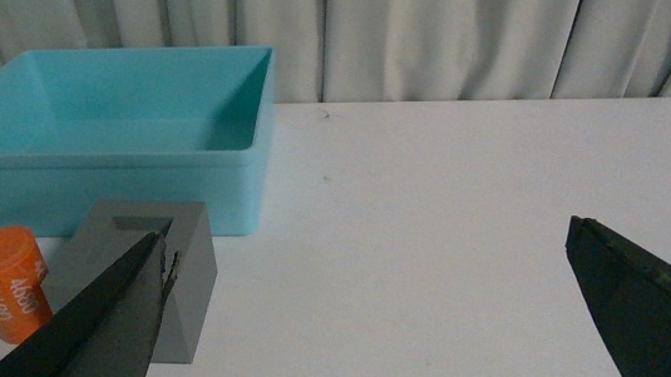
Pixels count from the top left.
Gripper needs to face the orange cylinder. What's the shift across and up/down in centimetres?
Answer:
21.6 cm to the left, 19.9 cm down.
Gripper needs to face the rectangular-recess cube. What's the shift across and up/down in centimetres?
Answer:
9.3 cm to the left, 19.9 cm down.
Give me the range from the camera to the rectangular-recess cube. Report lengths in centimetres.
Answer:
About 35.2 cm.
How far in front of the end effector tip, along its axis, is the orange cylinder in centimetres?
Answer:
About 16.8 cm.
